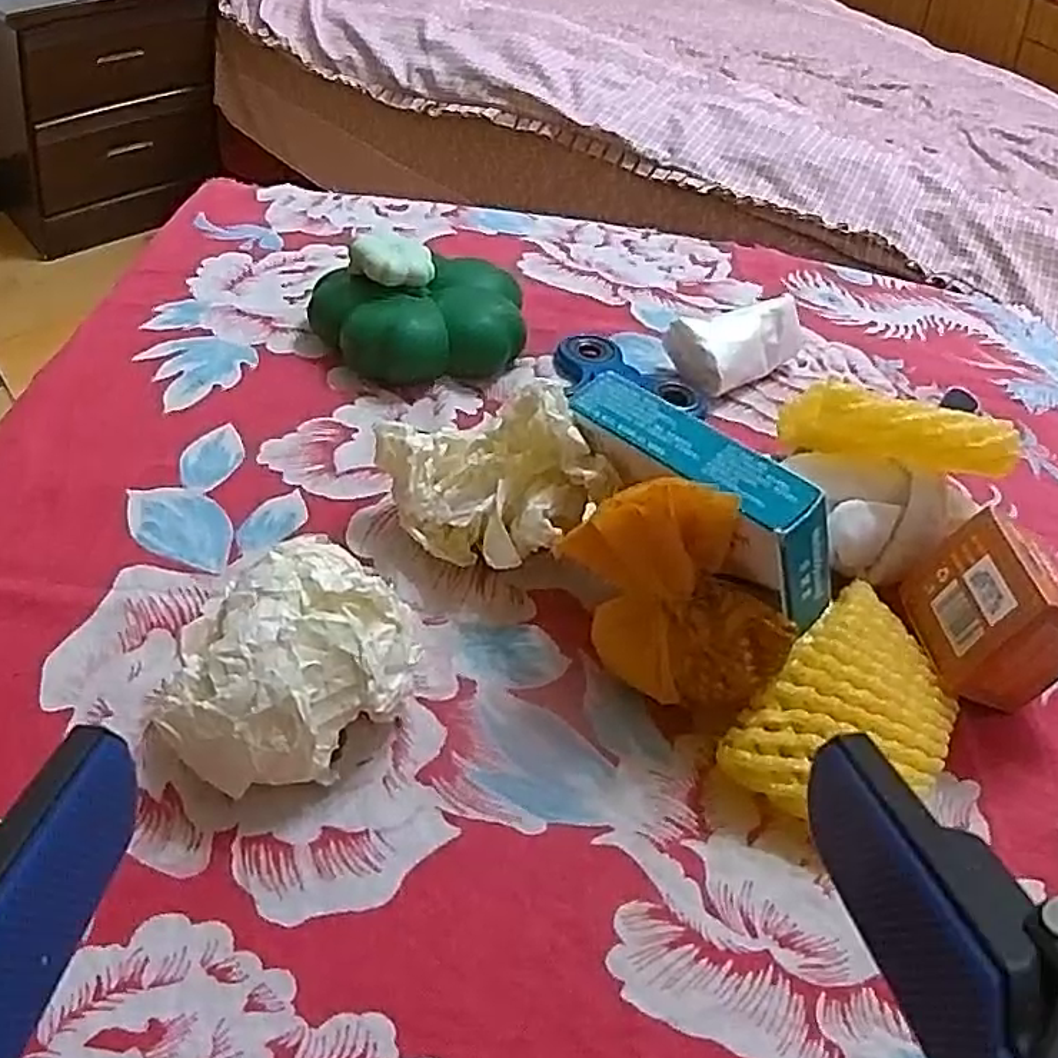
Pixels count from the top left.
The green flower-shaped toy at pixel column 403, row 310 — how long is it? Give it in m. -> I'd put the green flower-shaped toy at pixel column 403, row 310 at 0.09 metres.
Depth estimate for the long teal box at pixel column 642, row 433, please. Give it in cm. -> 25 centimetres from the camera.
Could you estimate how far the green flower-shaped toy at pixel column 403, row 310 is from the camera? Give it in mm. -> Around 354 millimetres.
